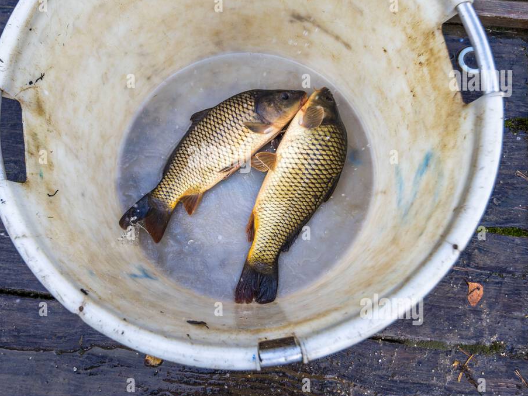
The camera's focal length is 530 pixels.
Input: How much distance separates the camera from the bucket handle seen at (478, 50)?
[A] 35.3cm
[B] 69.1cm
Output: B
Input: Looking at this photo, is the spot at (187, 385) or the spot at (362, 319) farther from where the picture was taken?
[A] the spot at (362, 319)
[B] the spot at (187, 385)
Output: B
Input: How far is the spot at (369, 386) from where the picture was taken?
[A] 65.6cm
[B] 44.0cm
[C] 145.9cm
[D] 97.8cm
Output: D
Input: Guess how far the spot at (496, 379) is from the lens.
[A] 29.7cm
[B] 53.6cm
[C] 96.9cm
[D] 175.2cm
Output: C
